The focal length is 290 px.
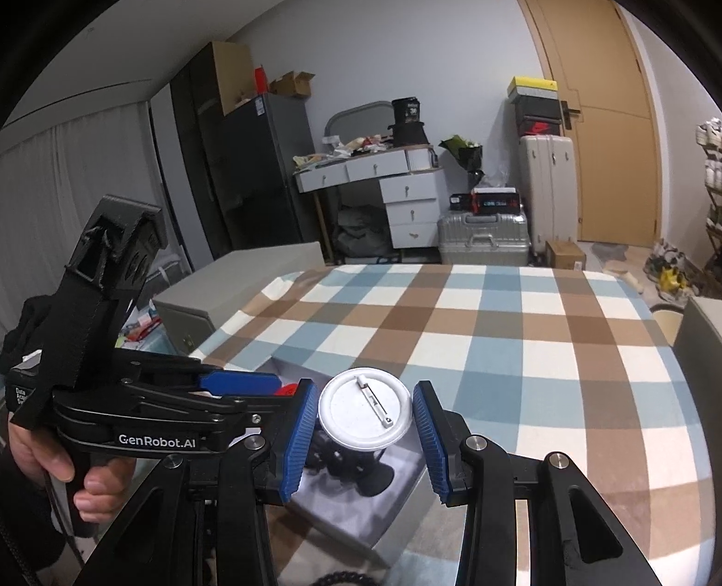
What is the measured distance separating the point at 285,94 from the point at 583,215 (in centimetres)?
246.0

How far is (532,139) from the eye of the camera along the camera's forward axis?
1114 millimetres

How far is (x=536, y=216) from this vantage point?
1289 millimetres

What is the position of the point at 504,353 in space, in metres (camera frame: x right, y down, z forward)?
(0.158, 0.065, 0.281)

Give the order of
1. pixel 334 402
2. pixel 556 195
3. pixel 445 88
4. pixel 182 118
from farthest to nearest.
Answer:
pixel 182 118 > pixel 445 88 > pixel 556 195 > pixel 334 402

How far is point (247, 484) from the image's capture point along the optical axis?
0.184 feet

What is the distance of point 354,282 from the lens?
21.59 inches

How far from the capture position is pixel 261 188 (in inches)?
78.83

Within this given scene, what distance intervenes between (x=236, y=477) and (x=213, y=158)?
9.075 ft

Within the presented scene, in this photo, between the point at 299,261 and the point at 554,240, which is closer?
the point at 299,261

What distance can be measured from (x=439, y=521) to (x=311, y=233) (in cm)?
213.8

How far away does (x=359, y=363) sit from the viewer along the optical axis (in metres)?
0.325

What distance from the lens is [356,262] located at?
79.44 inches

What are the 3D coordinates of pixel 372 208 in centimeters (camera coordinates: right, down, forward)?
(8.5, -62.7, 205.4)

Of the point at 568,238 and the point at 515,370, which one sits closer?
the point at 515,370

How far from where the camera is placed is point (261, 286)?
57.6 cm

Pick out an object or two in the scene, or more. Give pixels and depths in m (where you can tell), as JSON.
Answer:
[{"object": "white badge", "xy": [366, 416], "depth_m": 0.113}, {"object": "box", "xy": [396, 506]}]

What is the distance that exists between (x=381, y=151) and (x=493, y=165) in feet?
2.621
